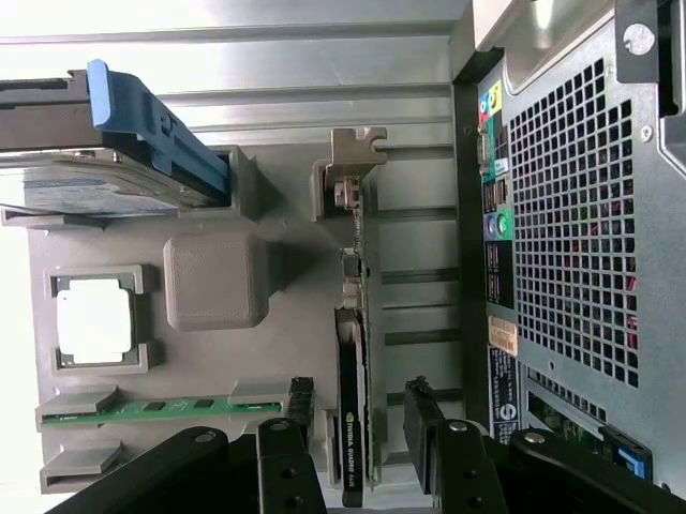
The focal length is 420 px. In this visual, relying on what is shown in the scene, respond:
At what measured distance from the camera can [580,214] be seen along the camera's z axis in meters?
0.160

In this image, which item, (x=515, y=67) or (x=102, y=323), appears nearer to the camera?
(x=515, y=67)

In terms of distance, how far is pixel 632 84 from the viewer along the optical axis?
12.8 centimetres

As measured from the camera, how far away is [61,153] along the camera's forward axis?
0.114m

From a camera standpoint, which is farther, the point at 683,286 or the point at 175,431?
the point at 175,431

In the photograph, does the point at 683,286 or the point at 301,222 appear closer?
the point at 683,286

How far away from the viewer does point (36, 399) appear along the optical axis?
0.269 meters

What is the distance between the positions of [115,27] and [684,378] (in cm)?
33.4

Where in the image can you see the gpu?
(349, 352)

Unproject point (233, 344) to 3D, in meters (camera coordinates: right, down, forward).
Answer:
(-0.068, 0.052, 0.265)

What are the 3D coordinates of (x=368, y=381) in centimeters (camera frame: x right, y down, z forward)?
(1.2, 5.4, 19.1)

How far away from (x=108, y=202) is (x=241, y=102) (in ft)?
0.367

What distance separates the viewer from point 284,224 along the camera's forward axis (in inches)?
10.43

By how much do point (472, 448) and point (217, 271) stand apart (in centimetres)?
8.3

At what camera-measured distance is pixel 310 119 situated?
0.269m

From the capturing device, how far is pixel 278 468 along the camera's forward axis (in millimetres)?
84

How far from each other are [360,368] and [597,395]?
9.3 cm

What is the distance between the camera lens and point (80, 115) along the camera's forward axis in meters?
0.112
